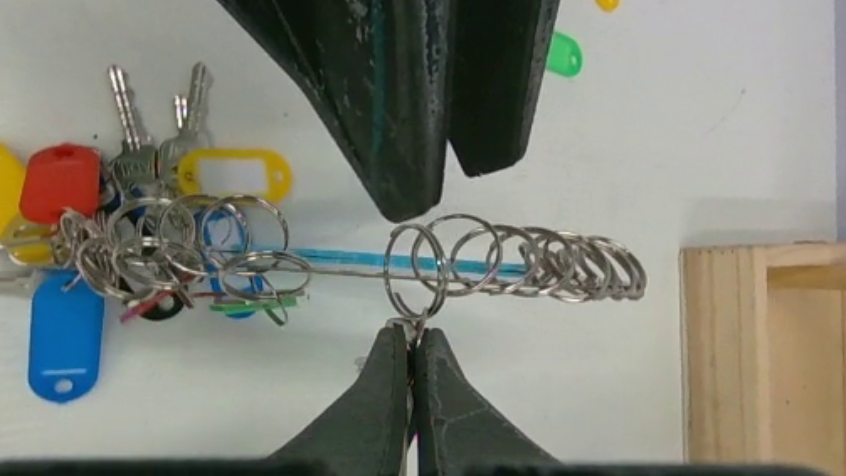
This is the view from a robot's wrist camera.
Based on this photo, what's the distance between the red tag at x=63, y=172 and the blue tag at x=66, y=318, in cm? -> ~5.0cm
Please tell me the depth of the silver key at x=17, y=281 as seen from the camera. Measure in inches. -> ~8.8in
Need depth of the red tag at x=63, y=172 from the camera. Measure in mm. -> ~211mm
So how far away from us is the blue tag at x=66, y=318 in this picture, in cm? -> ~22.2cm
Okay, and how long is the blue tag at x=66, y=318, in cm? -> ~4.5cm
